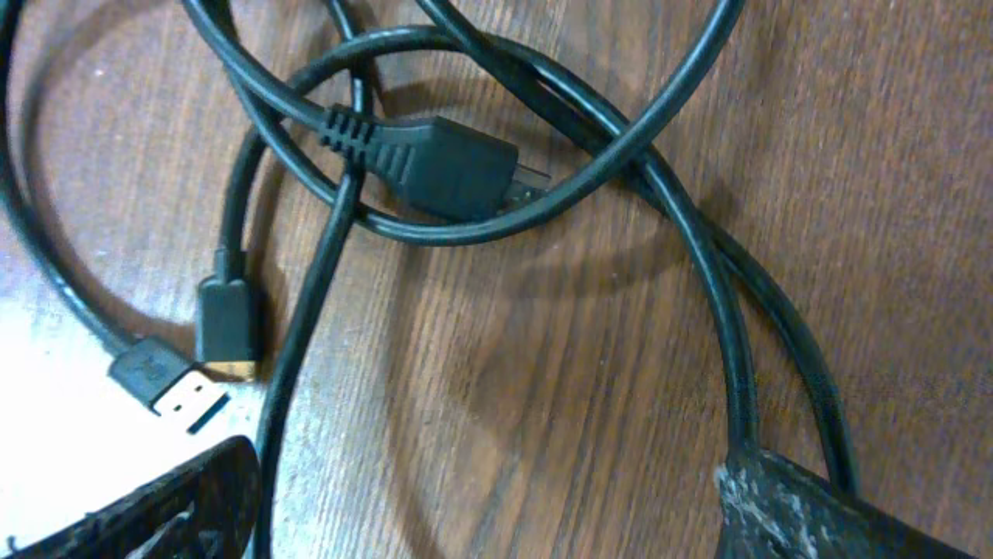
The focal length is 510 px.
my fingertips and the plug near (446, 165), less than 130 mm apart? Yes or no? yes
